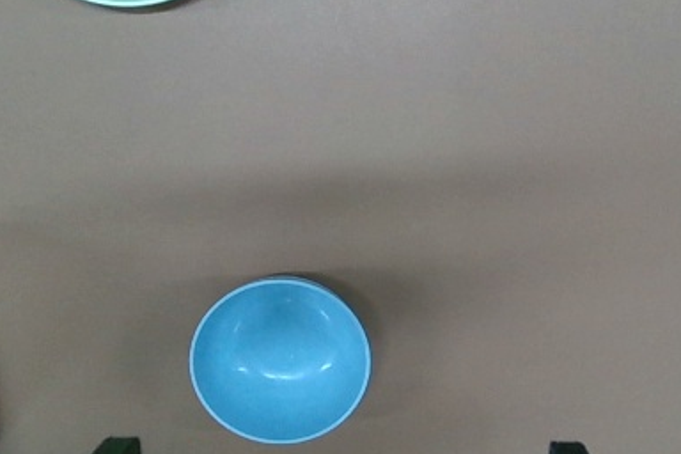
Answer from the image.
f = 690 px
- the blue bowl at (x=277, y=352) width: 0.135 meters
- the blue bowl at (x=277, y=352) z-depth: 0.561 meters
